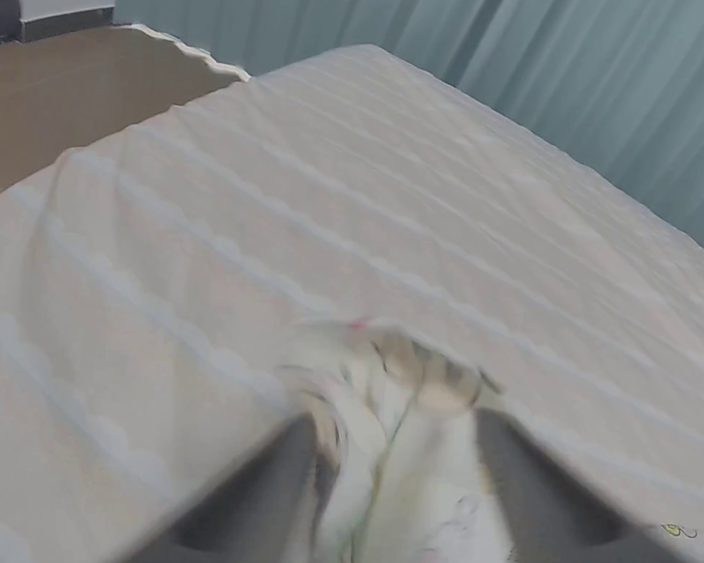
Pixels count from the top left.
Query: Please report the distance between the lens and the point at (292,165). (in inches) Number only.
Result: 15.6
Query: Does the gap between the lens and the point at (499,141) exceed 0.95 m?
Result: no
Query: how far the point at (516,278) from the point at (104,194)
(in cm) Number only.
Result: 41.1
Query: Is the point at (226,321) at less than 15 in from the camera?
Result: yes
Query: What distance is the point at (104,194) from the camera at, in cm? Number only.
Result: 27.9
